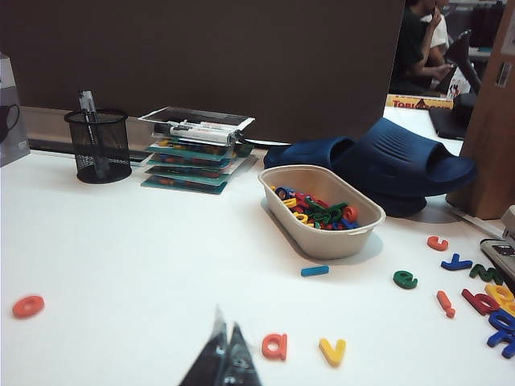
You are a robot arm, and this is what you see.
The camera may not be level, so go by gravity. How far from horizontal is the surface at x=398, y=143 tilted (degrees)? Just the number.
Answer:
27
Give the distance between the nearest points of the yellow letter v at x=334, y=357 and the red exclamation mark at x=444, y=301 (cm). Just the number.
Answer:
11.3
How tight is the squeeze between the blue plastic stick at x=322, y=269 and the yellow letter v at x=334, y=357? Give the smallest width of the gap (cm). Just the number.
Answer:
8.8
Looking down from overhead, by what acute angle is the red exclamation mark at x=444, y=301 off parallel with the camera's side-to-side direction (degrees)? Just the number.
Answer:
86
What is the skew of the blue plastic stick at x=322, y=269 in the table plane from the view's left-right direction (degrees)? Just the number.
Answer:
11
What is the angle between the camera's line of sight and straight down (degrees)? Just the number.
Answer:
64
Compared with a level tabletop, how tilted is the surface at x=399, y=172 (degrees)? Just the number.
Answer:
69
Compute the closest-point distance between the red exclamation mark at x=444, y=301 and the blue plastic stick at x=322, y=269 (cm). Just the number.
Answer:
10.8
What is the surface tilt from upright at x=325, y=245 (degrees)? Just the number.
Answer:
20
